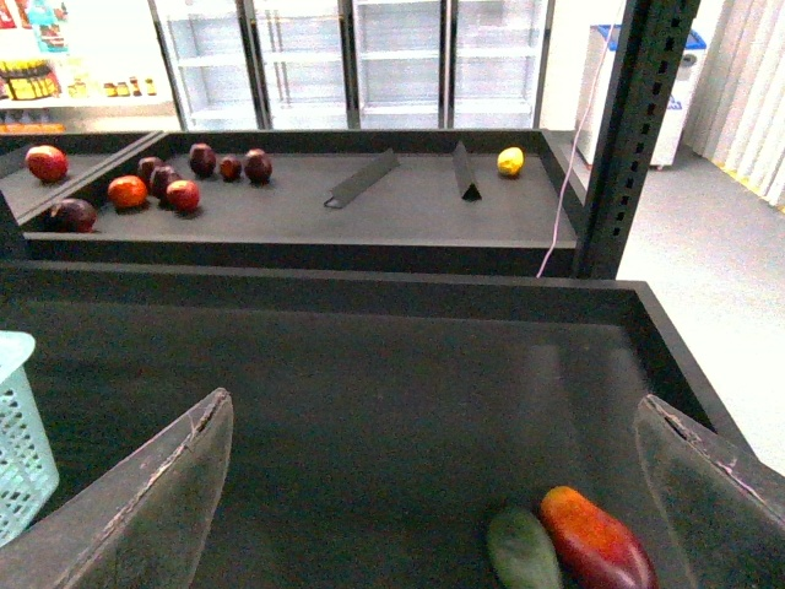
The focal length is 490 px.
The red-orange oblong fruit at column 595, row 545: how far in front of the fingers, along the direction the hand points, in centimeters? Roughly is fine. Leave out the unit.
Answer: 20
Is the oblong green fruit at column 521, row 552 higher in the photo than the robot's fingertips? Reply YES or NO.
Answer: NO.
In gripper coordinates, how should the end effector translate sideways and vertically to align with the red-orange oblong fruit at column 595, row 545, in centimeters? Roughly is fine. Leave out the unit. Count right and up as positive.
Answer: (+18, -35)
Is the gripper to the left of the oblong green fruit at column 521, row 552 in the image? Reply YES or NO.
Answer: YES.
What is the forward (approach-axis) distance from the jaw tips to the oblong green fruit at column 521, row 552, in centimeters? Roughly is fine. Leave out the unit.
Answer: 19
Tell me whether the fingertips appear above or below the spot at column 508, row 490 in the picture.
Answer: Above.
